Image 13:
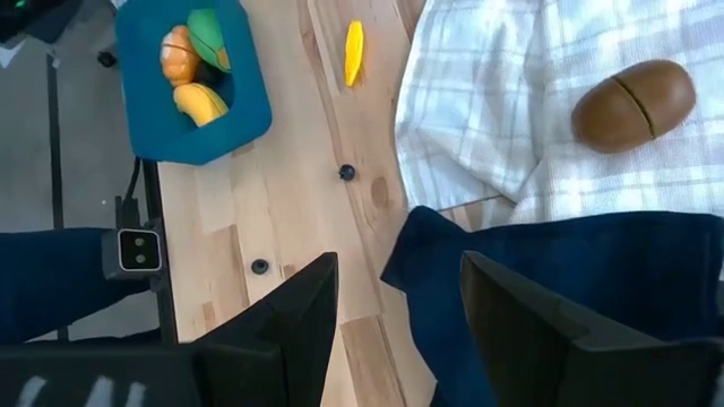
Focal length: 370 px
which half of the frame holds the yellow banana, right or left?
Left
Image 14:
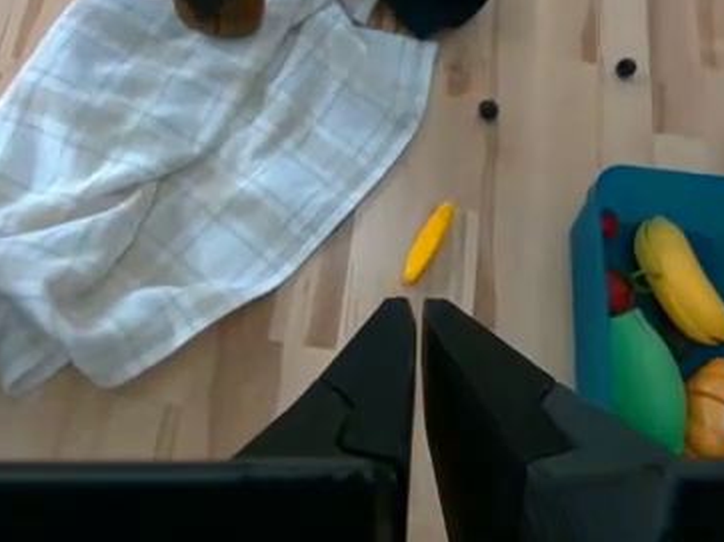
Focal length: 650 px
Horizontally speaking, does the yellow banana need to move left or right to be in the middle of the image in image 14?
Left
